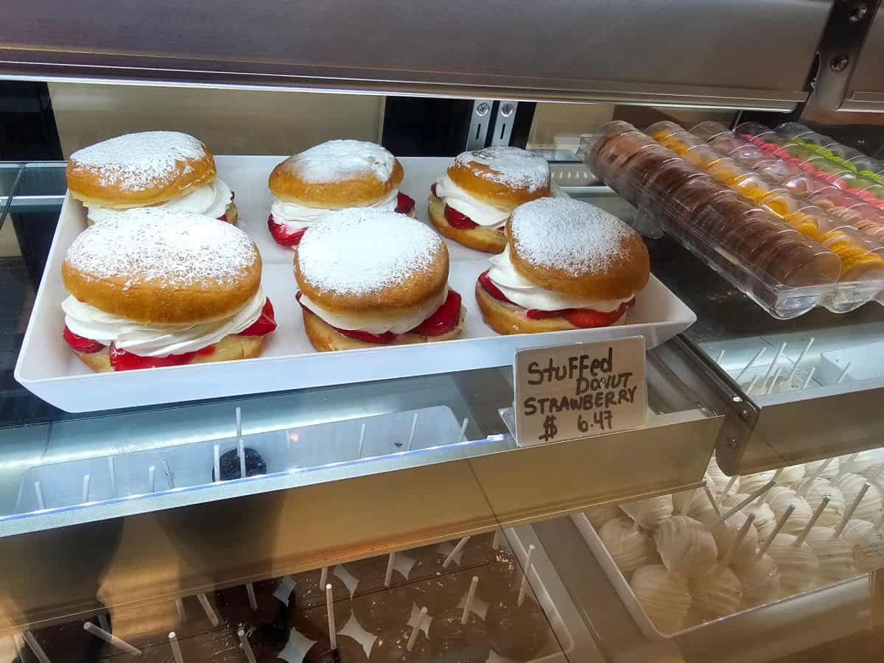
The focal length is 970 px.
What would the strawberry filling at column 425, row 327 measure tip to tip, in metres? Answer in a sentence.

It measures roughly 0.087 m.

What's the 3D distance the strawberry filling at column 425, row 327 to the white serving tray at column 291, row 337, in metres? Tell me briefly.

Around 0.077 m.

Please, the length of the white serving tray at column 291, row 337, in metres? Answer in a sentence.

I make the white serving tray at column 291, row 337 about 0.355 m.

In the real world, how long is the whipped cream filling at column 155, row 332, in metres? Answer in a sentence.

It's about 0.096 m long.

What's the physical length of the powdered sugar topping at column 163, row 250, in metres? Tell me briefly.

0.098 m end to end.

